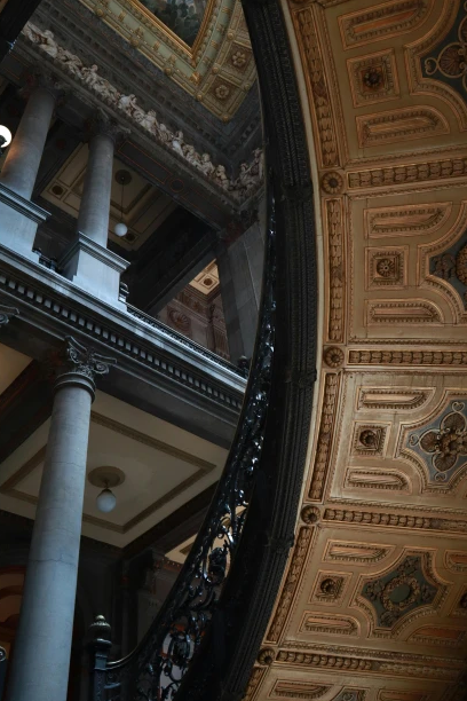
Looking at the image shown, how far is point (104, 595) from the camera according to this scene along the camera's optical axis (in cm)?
1140

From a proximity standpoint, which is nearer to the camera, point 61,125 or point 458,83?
point 458,83

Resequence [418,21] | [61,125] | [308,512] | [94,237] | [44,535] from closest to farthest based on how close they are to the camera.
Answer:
[418,21] < [308,512] < [44,535] < [94,237] < [61,125]

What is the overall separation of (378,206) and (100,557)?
30.0 ft

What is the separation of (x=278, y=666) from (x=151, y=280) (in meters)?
10.5

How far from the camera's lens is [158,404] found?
9151mm

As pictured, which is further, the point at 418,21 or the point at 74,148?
the point at 74,148

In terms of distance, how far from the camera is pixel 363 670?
4750 millimetres

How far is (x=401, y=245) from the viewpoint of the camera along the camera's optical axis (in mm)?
4031

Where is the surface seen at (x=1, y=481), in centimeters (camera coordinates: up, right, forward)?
(-184, -326, 1037)

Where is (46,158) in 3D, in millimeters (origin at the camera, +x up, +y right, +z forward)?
(3409, -3328, 12976)

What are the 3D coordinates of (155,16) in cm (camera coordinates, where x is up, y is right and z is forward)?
(605, -142, 1319)

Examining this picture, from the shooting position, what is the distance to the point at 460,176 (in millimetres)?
3809

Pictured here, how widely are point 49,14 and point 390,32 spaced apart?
9512 millimetres

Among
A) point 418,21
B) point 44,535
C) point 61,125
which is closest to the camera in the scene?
point 418,21

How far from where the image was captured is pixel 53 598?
20.1ft

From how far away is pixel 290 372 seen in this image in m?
4.23

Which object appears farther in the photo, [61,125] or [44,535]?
[61,125]

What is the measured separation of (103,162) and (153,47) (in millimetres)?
3202

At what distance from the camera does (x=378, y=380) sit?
424 cm

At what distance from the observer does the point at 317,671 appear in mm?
4649

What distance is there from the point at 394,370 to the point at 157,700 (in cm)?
251

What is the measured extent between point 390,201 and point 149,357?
5323 millimetres
